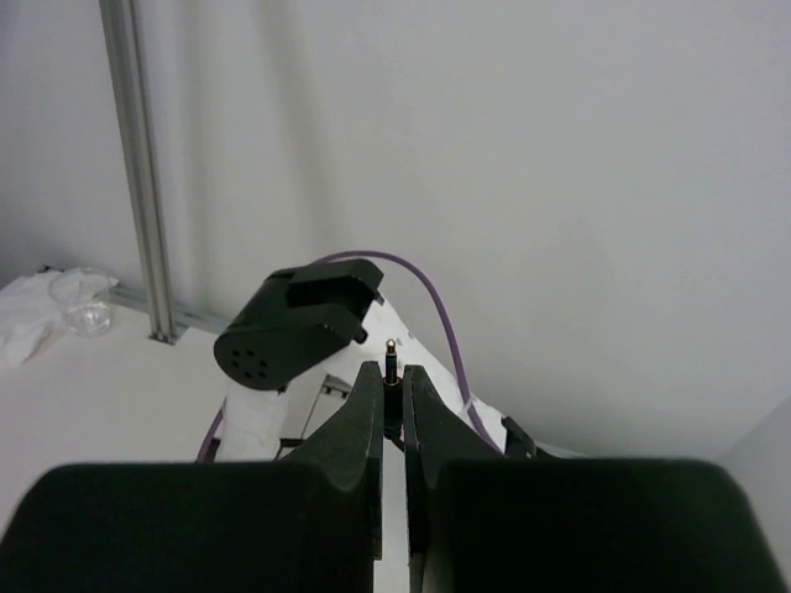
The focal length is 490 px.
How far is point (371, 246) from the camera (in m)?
0.78
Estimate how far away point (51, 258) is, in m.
0.94
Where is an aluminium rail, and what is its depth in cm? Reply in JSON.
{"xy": [137, 173], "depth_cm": 66.9}
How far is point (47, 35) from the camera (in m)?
0.66
